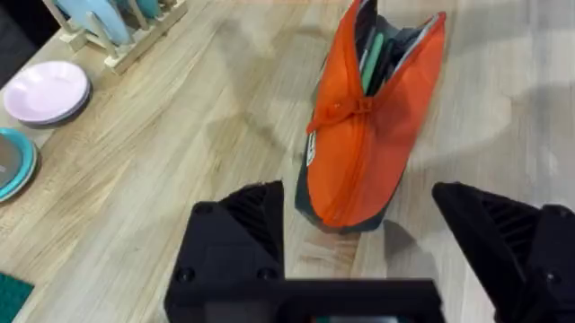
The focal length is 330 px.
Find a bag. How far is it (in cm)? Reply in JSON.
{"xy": [364, 126], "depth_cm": 22.9}
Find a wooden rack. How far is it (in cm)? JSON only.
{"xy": [76, 36], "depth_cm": 37.0}
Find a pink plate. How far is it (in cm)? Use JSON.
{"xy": [47, 89], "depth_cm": 34.3}
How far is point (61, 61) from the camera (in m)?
0.372
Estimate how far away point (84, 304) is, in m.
0.259
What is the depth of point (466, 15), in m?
0.421
